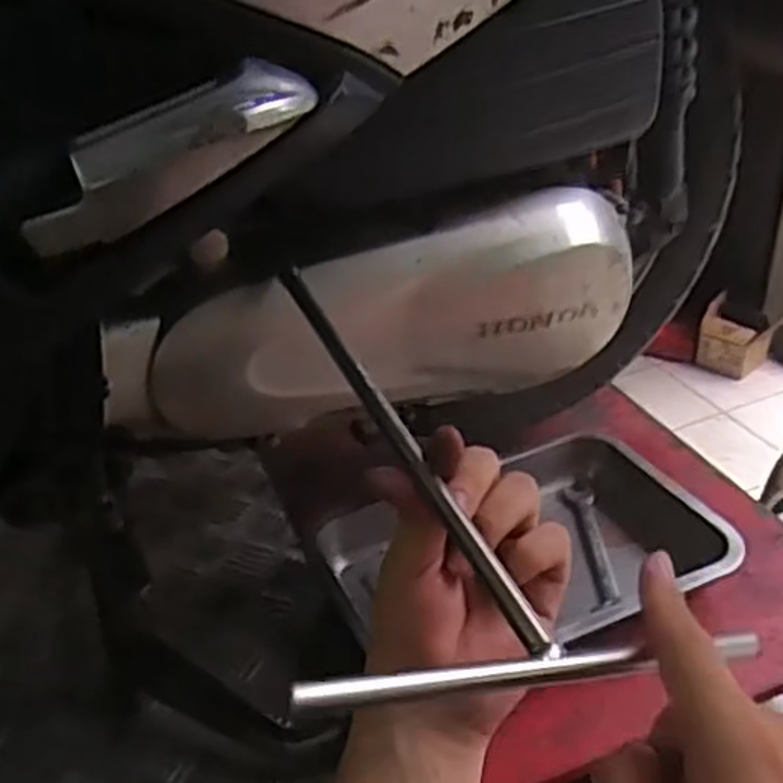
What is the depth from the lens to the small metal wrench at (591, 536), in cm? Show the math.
Edge pixels: (573, 482), (616, 603)
True size across the line of sight ≈ 10.9 cm
Apparent size = √((616 - 573)² + (603 - 482)²) = 128 px
Focal length ≈ 890 px
Depth = focal length × true size / apparent size = 890 × 10.9 / 128 = 75.8 cm
